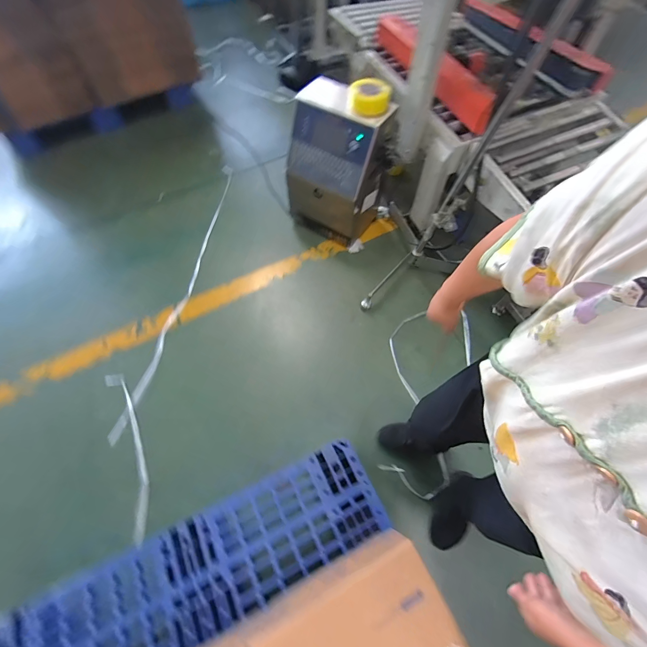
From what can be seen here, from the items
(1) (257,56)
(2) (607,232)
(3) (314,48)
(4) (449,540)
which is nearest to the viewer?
(2) (607,232)

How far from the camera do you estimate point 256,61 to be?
228.3cm

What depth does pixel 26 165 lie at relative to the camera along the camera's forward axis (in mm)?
1732

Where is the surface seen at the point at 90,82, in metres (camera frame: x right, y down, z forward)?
(-1.188, -1.231, 1.644)

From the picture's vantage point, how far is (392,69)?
1340 mm

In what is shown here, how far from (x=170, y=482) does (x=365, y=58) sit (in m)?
1.82

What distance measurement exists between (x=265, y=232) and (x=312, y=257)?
1.103 ft

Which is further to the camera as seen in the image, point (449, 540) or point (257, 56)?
point (257, 56)

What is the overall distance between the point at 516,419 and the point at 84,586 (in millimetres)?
1165

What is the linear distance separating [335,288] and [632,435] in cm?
130.0

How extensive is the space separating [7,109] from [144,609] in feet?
7.21

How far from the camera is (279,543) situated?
35.29 inches

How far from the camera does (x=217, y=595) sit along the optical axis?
841 millimetres

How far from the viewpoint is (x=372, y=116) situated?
45.15 inches

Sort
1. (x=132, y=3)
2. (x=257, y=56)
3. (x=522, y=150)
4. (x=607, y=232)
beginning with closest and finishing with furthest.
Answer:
(x=607, y=232) → (x=522, y=150) → (x=132, y=3) → (x=257, y=56)

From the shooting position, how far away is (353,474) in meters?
0.98

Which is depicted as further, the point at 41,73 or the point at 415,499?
the point at 41,73

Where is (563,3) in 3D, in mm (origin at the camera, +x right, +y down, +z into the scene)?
(613, -818, 821)

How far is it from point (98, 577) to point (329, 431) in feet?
2.52

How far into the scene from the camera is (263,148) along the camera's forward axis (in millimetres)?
1808

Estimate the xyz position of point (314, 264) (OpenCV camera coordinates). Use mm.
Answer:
(-42, -267, 1467)

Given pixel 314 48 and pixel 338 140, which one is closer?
pixel 338 140

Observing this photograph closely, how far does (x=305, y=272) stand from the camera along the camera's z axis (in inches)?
57.06
